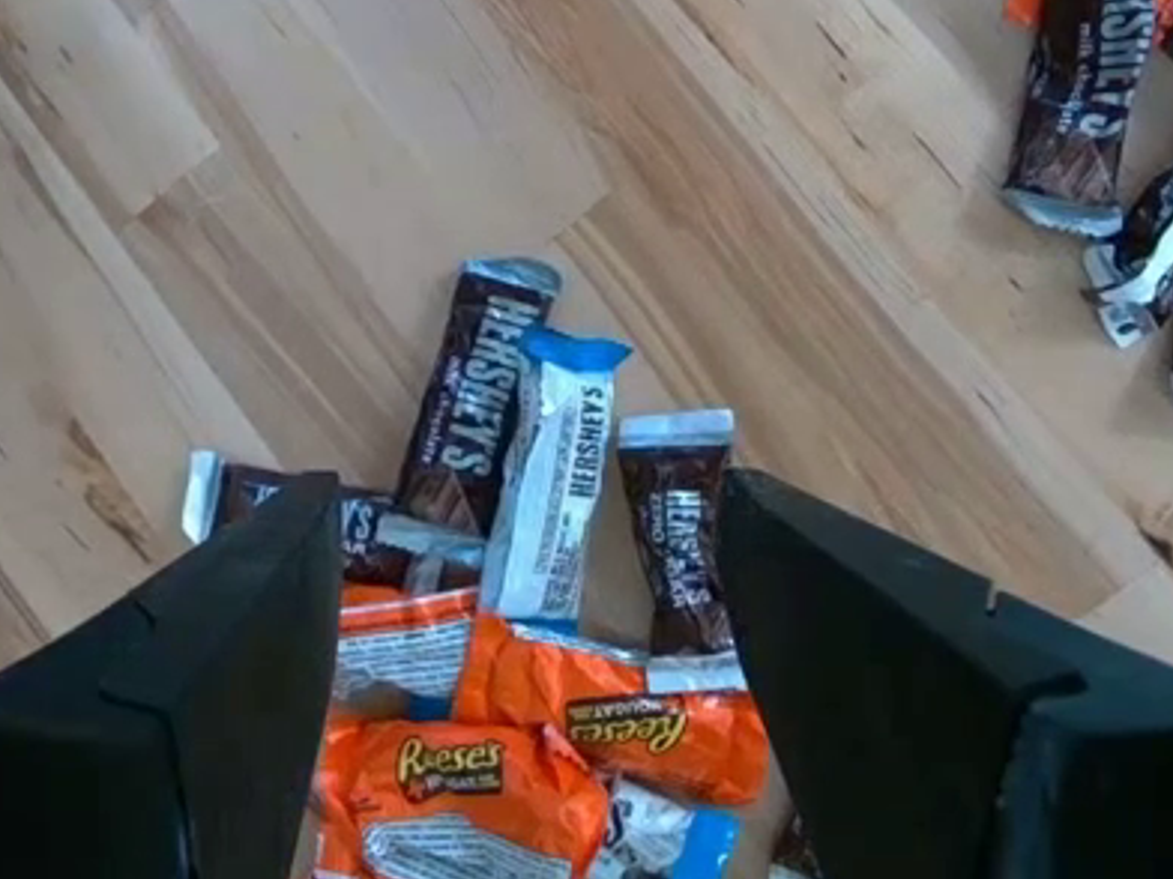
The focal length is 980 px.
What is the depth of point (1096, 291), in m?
0.259
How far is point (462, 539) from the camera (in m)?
0.272
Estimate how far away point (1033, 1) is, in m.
0.269
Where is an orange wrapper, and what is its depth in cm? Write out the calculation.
Position in the image: (677, 736)
Endpoints: (598, 764), (635, 657)
Apparent span = sqrt((635 - 598)^2 + (764 - 657)^2) = 113 px
True span: about 2.9 cm
Depth = focal length * true span / apparent span = 980 * 2.9 / 113 = 25.2 cm
